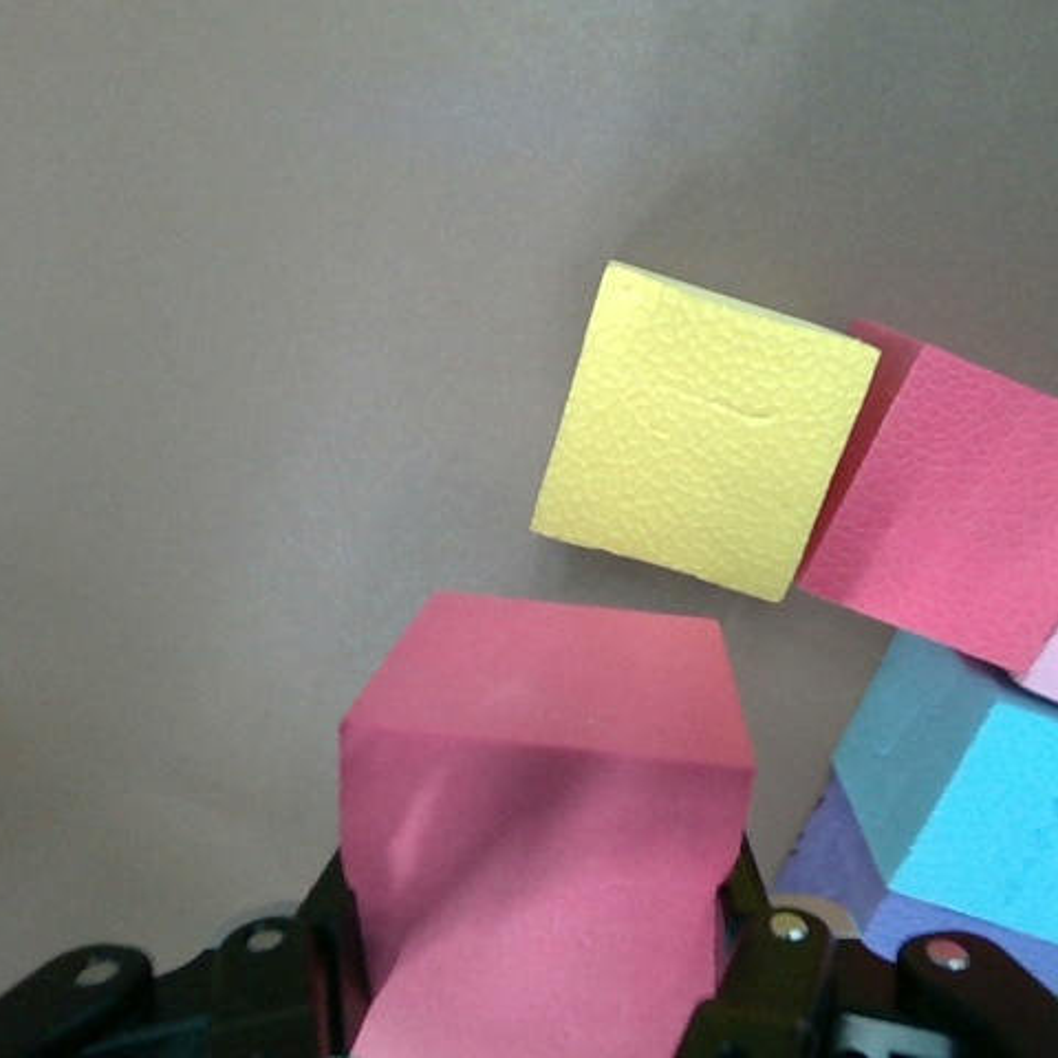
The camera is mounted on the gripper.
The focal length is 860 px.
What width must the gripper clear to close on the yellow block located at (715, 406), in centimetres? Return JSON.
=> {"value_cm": 5.7}
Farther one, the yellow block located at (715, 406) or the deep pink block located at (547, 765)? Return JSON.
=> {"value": "yellow block"}
